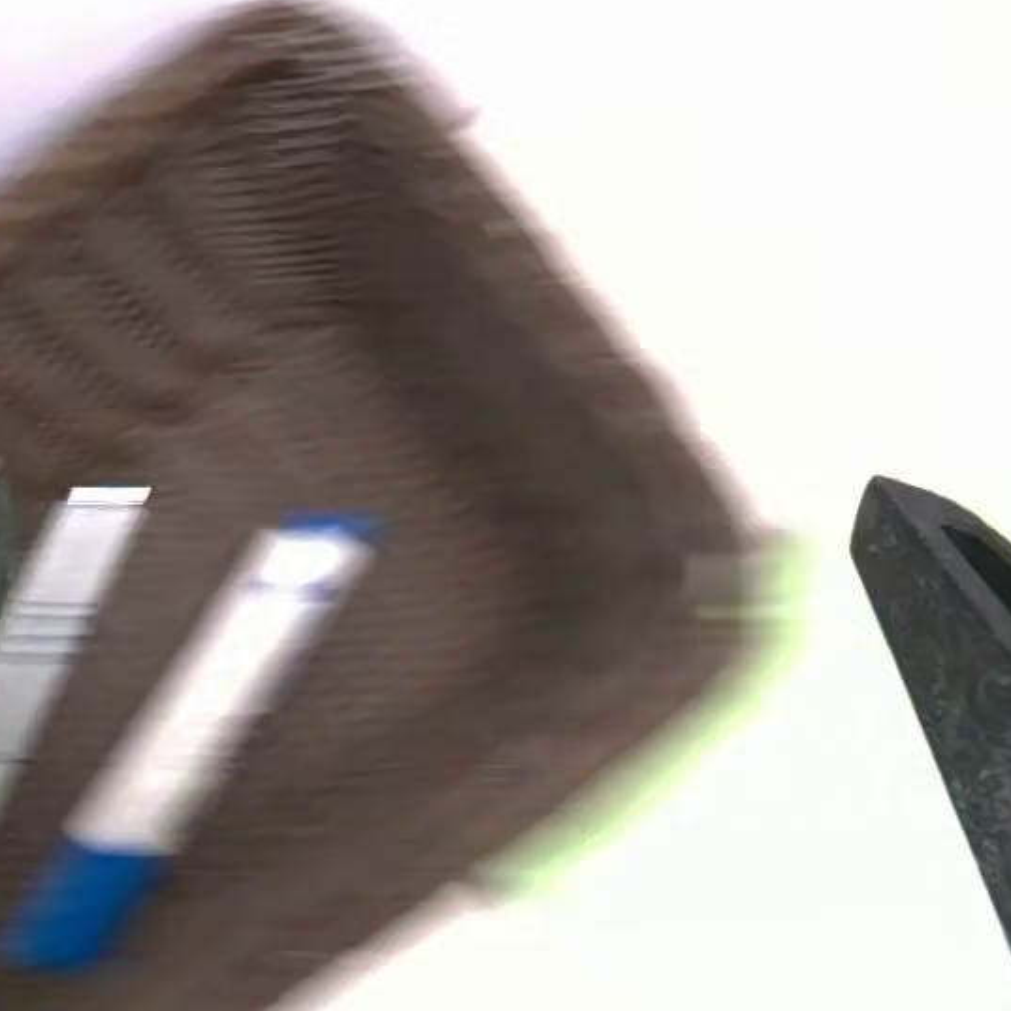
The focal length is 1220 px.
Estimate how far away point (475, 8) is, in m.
0.40
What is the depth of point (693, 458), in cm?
24.7
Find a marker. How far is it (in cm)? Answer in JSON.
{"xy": [302, 565], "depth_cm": 35.5}
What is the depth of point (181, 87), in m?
0.30
